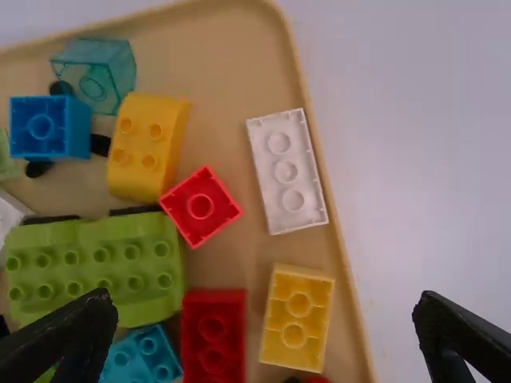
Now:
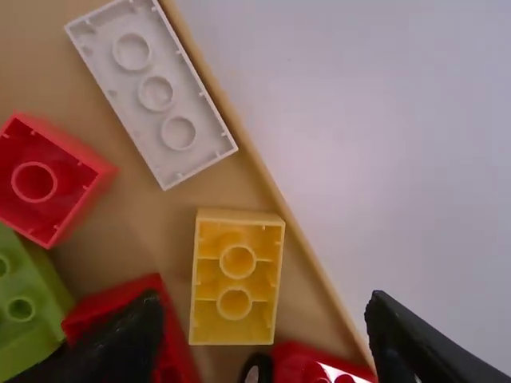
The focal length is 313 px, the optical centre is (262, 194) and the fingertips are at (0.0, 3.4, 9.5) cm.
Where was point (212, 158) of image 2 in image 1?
[309, 223]
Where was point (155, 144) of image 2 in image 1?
[275, 203]
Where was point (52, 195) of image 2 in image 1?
[207, 217]
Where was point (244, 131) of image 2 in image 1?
[336, 211]
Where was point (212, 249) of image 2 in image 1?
[282, 293]
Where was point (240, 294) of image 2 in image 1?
[298, 329]
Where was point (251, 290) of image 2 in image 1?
[307, 328]
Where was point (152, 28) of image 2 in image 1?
[296, 132]
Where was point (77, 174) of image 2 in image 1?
[225, 209]
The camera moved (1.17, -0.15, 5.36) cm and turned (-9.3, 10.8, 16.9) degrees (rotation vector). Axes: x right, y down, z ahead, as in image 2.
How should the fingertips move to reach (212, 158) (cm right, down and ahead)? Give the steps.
Match in image 1: (309, 223)
Lens distortion: small
Corrected for the turn = (309, 223) rotated by (9.3, -10.8, -16.9) degrees = (249, 166)
Shift in x = 249 - 212 = 37 px
Pixels from centre = 249 - 262 = -13 px
Depth = (focal length * move right - pixels from centre * move ahead) / shift = (313 * 1.17 - (-13) * 5.36) / 37 = (366.21 - (-69.68)) / 37 = 435.89 / 37 = 11.8 cm
Right of the camera = (x - centre x) * depth / focal length = (212 - 262) * 11.8 / 313 = -1.9 cm
Down from the camera = (y - centre y) * depth / focal length = (158 - 194) * 11.8 / 313 = -1.4 cm
From the fingertips = (right, down, depth) - fingertips = (-1.9, -1.4, 11.8) - (0.0, 3.4, 9.5) = (-1.9, -4.8, 2.3) cm
Is that point where the fingertips would close? no
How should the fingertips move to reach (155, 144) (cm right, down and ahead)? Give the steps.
Match in image 1: (275, 203)
Lens distortion: small
Corrected for the turn = (275, 203) rotated by (9.3, -10.8, -16.9) degrees = (211, 157)
Shift in x = 211 - 155 = 56 px
Pixels from centre = 211 - 262 = -51 px
Depth = (focal length * move right - pixels from centre * move ahead) / shift = (313 * 1.17 - (-51) * 5.36) / 56 = (366.21 - (-273.36)) / 56 = 639.57 / 56 = 11.4 cm
Right of the camera = (x - centre x) * depth / focal length = (155 - 262) * 11.4 / 313 = -3.9 cm
Down from the camera = (y - centre y) * depth / focal length = (144 - 194) * 11.4 / 313 = -1.8 cm
From the fingertips = (right, down, depth) - fingertips = (-3.9, -1.8, 11.4) - (0.0, 3.4, 9.5) = (-3.9, -5.2, 1.9) cm
Is that point where the fingertips would close? no
